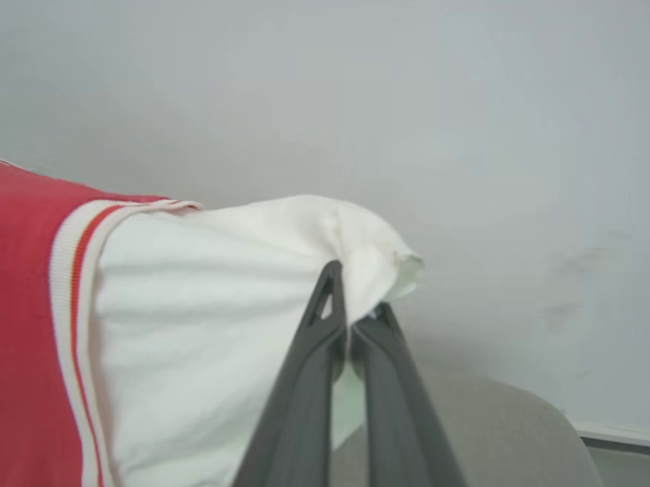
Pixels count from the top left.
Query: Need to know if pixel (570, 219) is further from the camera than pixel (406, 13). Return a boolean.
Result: True
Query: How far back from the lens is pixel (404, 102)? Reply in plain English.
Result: Pixel (404, 102) has a depth from the camera of 391mm.
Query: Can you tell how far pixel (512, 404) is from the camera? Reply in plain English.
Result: The camera is separated from pixel (512, 404) by 432mm.
